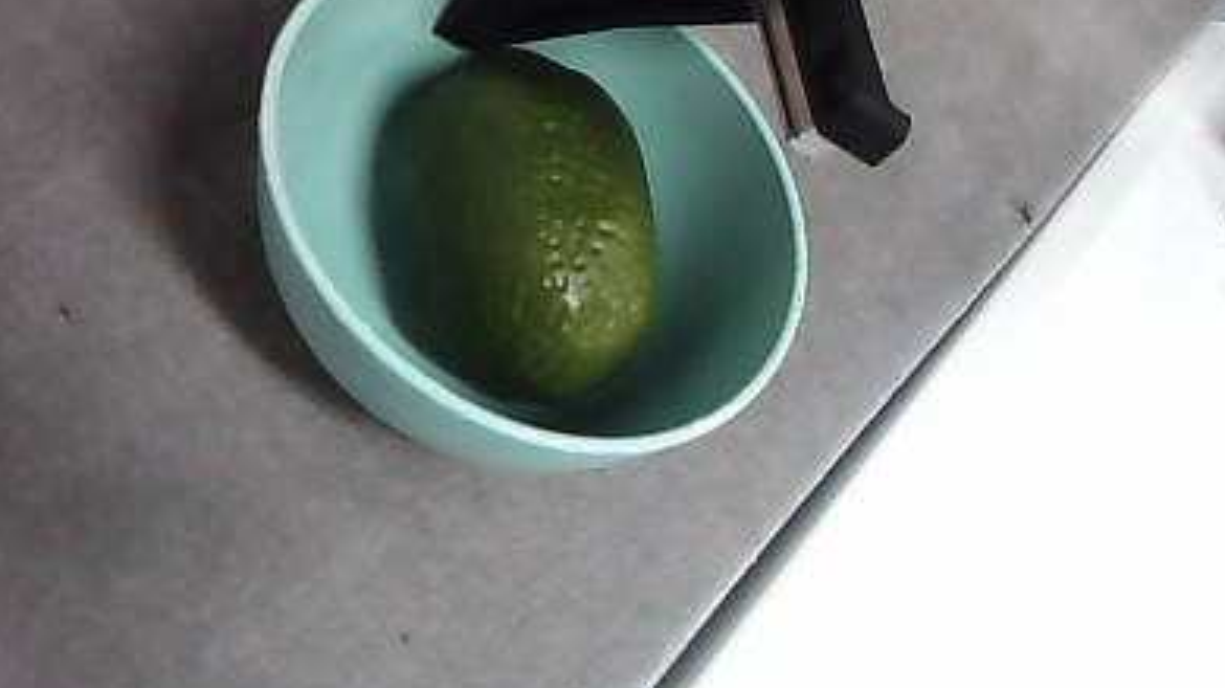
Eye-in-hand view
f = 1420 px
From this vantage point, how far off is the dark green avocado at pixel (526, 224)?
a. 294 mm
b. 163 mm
a. 294 mm
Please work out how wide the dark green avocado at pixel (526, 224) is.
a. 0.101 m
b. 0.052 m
b. 0.052 m
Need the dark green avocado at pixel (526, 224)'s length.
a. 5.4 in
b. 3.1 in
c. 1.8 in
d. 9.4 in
b. 3.1 in
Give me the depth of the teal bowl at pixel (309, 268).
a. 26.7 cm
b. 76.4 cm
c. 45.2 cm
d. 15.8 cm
a. 26.7 cm
